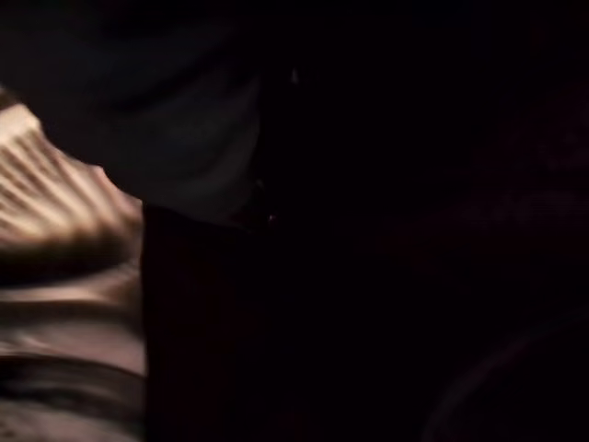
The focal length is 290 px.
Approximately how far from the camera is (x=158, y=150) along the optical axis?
0.07m

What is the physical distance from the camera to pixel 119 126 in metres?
0.06

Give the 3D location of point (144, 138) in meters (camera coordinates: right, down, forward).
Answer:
(-0.030, -0.021, 0.065)

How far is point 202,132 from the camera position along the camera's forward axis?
0.217 ft

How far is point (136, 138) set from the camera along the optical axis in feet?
0.21

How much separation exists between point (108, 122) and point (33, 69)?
2.0 centimetres

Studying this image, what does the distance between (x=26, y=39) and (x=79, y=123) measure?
17 mm

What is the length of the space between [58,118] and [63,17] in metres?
0.02

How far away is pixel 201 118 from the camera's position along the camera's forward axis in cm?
6.4

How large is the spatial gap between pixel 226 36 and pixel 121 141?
3.2 centimetres

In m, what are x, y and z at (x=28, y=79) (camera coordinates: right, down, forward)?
(-0.055, -0.034, 0.062)

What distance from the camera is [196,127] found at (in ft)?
0.21

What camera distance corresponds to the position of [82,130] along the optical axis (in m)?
0.06

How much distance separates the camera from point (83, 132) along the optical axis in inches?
2.47

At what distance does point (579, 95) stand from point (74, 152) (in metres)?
0.14

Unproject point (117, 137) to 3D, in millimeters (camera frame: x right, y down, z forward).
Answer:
(-36, -21, 64)

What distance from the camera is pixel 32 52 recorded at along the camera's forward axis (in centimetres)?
5.8
